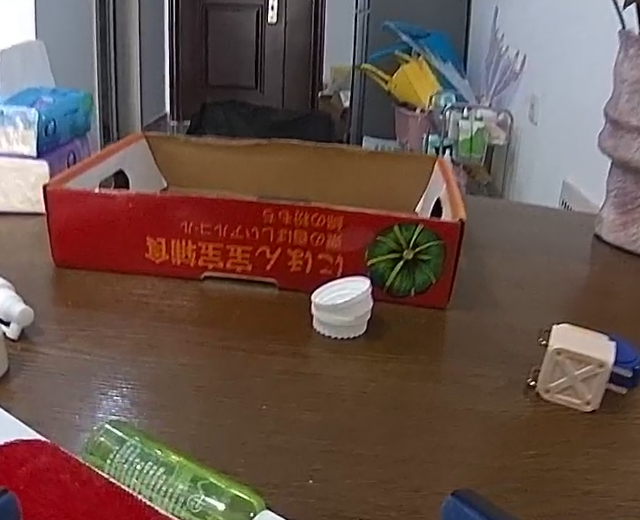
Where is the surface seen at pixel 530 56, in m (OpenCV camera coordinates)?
(0.706, -0.683, 1.999)

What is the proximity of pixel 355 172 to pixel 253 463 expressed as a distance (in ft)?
1.395

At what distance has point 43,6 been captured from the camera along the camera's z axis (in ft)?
8.768

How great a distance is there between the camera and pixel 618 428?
357 mm

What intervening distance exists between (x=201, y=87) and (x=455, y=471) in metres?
4.836

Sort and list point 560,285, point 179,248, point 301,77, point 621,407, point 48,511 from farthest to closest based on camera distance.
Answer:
point 301,77, point 560,285, point 179,248, point 621,407, point 48,511

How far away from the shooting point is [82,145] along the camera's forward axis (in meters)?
0.718

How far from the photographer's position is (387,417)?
0.354 m

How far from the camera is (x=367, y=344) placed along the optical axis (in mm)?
429

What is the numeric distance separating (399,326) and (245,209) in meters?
0.139

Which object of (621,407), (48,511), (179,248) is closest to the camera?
(48,511)

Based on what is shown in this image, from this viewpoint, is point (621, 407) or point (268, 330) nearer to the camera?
point (621, 407)

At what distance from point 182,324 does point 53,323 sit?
0.092m

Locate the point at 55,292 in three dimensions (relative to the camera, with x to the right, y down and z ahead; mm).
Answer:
(-201, 22, 466)

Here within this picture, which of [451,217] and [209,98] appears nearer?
[451,217]

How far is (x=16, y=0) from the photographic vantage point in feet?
8.322

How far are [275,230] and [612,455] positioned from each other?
0.914 feet

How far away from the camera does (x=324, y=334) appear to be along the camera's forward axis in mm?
434

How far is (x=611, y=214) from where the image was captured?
2.236 ft

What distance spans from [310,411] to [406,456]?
2.41 inches

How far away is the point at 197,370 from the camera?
381 millimetres

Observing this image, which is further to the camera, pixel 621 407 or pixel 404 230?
pixel 404 230

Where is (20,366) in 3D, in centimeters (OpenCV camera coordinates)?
(-18.7, 6.4, 36.9)
